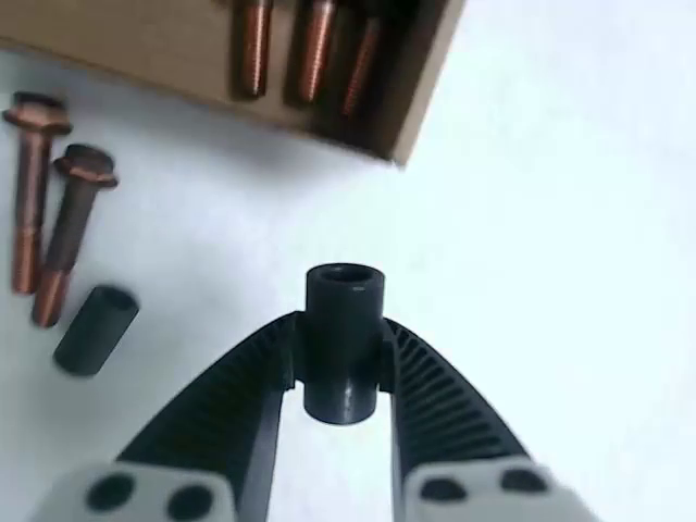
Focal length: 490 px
Operator: What does the upright black sleeve seen at x=345, y=291 measure across? Measure in centimetres.
Robot: I'd say 2.2 cm.
Operator: How long is the upright black sleeve seen at x=345, y=291? Measure in centimetres.
Robot: My estimate is 4.2 cm.
Operator: Taking depth into account, what's the distance between the upright black sleeve seen at x=345, y=291 and the cardboard box seen at x=164, y=45? Measure in centimetres.
Robot: Best guess: 10.9 cm.
Operator: How much distance separates the camera from the cardboard box seen at x=164, y=45? Measure in centimetres.
Robot: Looks like 16.3 cm.
